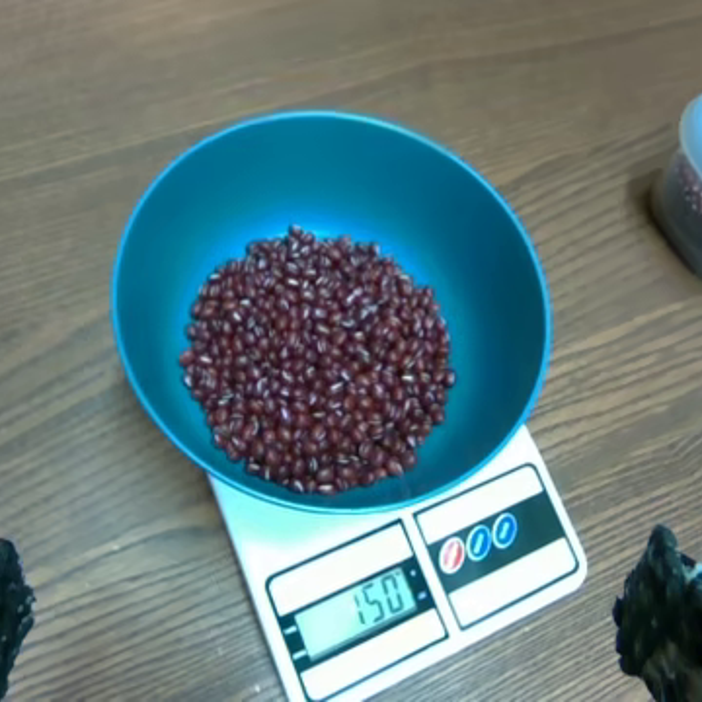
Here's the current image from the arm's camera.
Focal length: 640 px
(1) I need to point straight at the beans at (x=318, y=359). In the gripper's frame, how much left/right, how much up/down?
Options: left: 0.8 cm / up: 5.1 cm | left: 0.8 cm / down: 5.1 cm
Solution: left: 0.8 cm / down: 5.1 cm
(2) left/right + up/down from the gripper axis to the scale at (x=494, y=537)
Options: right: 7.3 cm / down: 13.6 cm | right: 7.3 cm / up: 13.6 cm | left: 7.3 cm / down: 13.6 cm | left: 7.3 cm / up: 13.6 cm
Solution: right: 7.3 cm / down: 13.6 cm
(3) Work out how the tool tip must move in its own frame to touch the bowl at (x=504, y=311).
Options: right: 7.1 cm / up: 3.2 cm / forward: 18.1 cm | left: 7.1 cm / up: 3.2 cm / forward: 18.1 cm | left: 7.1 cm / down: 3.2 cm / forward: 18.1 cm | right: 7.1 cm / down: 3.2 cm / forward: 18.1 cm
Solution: right: 7.1 cm / down: 3.2 cm / forward: 18.1 cm
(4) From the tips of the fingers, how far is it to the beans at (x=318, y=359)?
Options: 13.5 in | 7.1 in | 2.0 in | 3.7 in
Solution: 7.1 in
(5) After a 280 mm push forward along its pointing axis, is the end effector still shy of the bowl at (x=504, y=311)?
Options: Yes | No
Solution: No
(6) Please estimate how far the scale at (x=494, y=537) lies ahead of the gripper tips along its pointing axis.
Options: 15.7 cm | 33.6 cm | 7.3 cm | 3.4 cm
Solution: 15.7 cm
